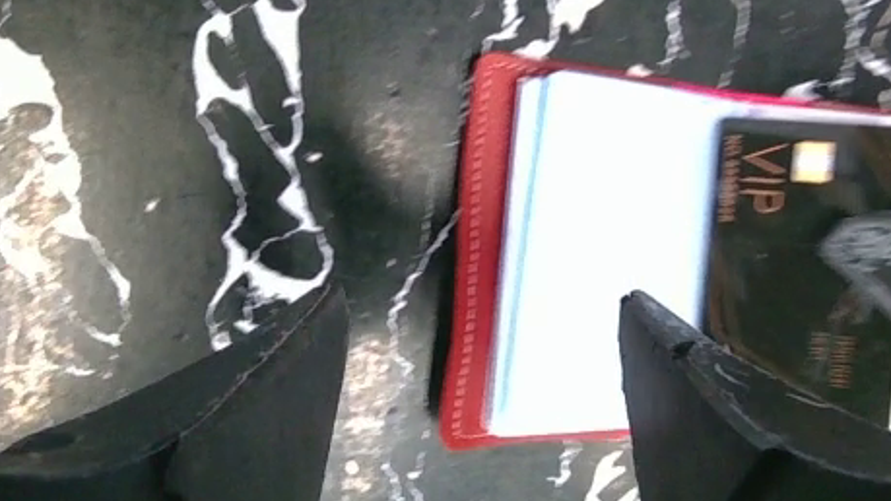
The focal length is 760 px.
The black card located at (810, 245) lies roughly 4.3 in from the fingertips.
